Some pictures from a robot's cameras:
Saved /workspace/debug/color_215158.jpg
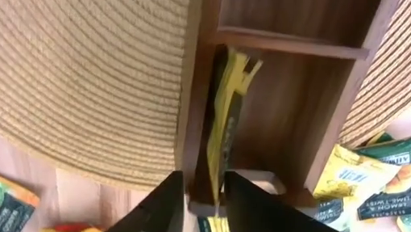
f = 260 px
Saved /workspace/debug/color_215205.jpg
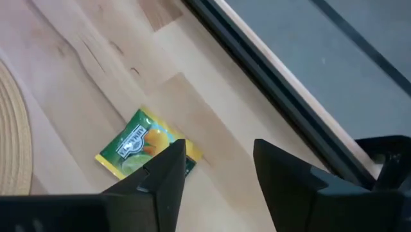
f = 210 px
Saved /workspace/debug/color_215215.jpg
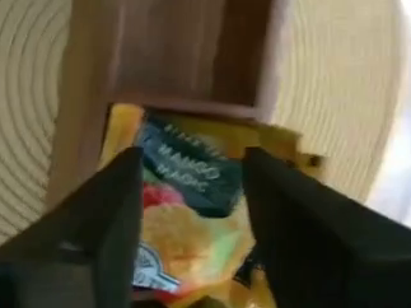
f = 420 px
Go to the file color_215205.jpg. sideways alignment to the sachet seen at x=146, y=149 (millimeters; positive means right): -65
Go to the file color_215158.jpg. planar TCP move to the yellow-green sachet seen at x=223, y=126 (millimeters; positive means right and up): [6, 23]
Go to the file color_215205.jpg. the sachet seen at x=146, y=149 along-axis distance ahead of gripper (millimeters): 75
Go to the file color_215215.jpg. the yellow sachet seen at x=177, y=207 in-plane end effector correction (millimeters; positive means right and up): [-6, -31]
